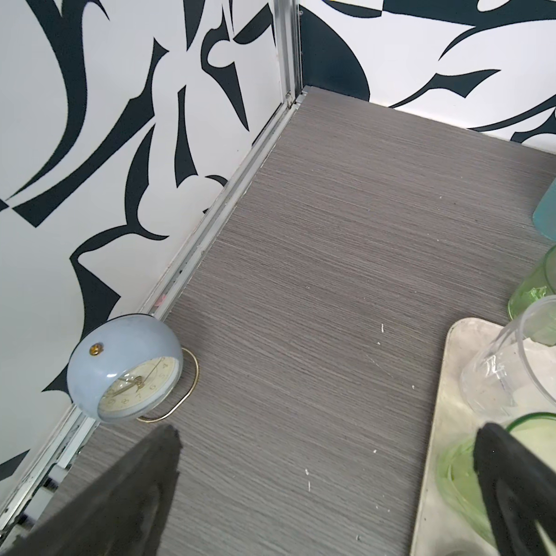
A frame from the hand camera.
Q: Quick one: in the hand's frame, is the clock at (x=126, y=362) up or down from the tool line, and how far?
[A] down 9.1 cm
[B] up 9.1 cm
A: [A]
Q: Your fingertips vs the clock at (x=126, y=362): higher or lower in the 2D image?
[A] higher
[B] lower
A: [B]
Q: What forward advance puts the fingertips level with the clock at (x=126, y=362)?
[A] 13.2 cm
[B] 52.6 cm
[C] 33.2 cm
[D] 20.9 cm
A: [A]
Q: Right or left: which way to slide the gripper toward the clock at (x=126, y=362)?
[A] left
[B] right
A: [A]
